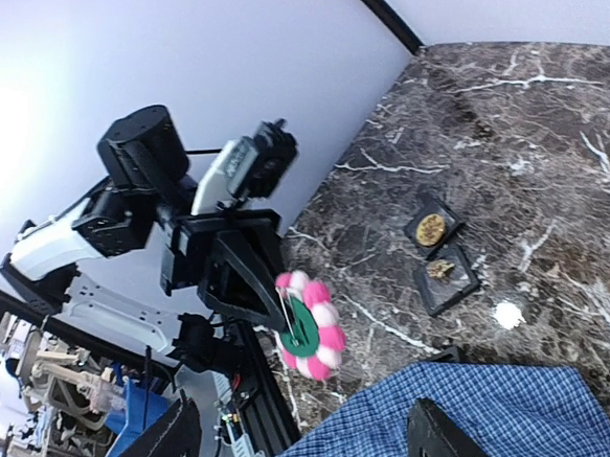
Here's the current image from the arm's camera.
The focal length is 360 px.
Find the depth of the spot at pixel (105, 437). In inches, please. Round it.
95 inches, roughly.
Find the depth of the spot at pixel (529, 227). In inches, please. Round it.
14 inches, roughly.
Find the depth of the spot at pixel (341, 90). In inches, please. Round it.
28 inches, roughly.
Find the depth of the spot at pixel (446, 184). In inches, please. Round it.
19 inches, roughly.
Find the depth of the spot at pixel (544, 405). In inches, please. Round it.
9 inches, roughly.
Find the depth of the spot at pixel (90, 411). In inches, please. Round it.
91 inches, roughly.
